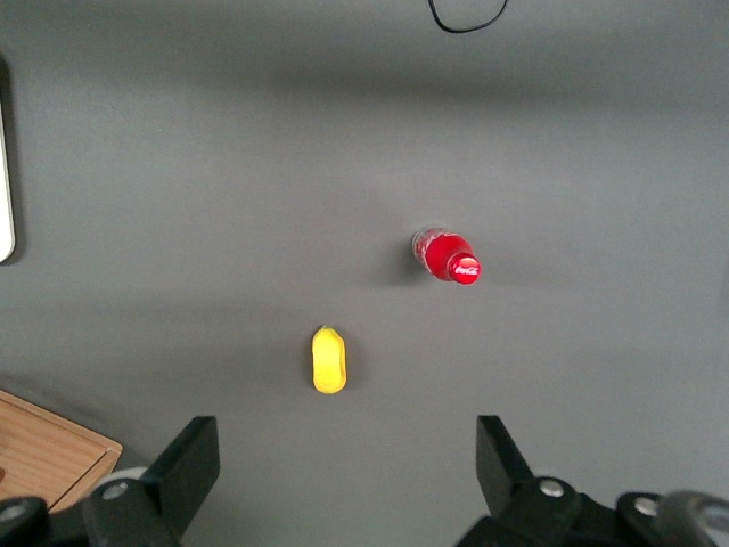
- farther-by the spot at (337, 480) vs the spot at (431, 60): 100 millimeters
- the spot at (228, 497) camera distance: 658 millimeters
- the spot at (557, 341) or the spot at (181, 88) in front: The spot at (181, 88)
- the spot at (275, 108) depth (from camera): 558 millimeters
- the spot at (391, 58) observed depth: 555 millimeters
